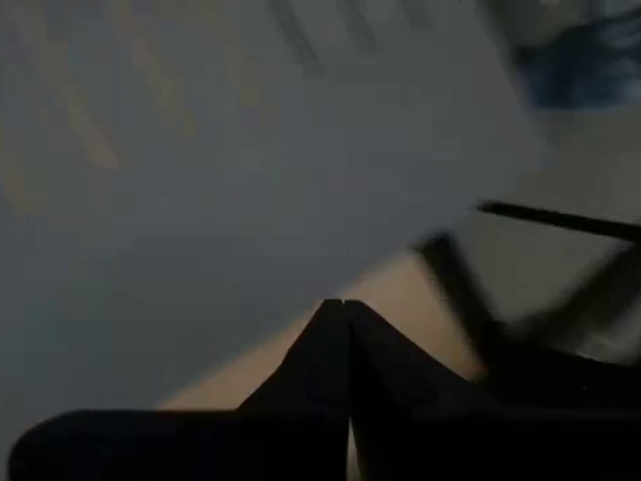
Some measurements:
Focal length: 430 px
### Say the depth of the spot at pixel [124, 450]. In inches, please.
approximately 1.4 inches

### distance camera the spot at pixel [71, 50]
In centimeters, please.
approximately 16.8 centimeters

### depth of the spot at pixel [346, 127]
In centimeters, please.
approximately 20.6 centimeters

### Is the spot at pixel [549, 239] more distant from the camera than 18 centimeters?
yes

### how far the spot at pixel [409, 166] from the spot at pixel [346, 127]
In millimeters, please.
approximately 37 millimeters

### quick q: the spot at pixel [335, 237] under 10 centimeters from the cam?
no

